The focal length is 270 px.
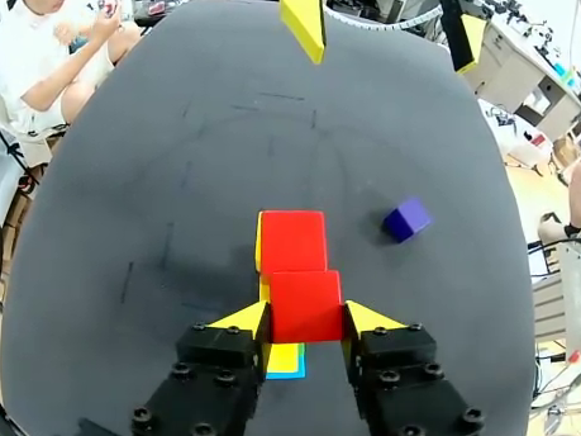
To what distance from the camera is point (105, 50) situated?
716 millimetres

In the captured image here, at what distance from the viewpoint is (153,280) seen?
216 millimetres

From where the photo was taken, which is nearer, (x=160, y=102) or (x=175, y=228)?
(x=175, y=228)

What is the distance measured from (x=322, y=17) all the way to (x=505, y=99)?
83.58 inches

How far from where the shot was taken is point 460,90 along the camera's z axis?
0.416m

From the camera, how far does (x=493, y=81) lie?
4.116ft

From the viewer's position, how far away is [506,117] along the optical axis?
4.569 ft

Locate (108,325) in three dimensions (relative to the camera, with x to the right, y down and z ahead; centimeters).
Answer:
(-17.0, 10.1, 19.0)

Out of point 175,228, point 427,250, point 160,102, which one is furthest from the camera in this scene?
point 160,102

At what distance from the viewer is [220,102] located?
31.4 centimetres

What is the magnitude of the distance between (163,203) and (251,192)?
0.091 metres

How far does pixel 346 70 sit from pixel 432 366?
425 mm

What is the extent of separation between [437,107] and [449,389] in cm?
44.8

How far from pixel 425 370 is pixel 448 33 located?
0.181m

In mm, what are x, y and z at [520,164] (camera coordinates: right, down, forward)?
(1879, -414, 1542)

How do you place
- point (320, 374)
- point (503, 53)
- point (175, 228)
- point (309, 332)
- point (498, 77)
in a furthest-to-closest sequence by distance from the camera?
point (498, 77), point (503, 53), point (175, 228), point (320, 374), point (309, 332)

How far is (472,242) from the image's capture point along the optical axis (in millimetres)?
274

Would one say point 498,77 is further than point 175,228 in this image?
Yes

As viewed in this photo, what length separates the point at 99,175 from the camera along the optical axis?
0.249 meters

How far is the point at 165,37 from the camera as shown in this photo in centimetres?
37.5

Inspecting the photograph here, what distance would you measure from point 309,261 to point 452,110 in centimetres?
43.3

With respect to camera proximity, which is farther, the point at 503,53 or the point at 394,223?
the point at 503,53

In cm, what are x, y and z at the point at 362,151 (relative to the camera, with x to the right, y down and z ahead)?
(8.7, -8.0, 30.7)
